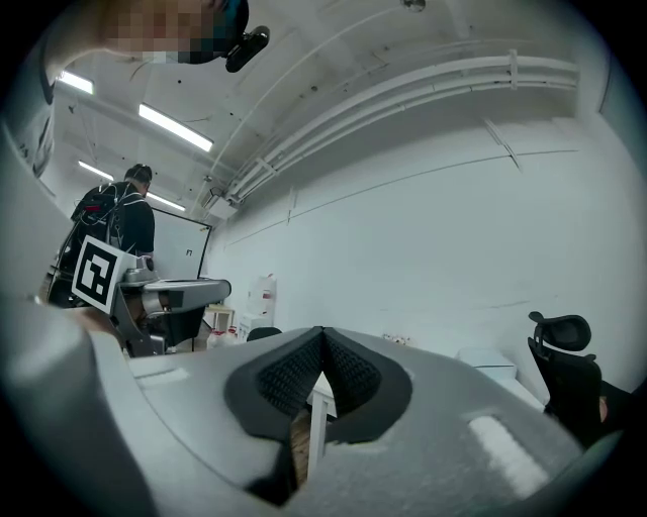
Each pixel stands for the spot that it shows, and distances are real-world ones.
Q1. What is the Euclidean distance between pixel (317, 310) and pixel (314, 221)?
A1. 92cm

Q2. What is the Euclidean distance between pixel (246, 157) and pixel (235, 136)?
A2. 48cm

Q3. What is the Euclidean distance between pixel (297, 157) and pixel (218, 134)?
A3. 175cm

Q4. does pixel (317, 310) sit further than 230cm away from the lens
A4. no

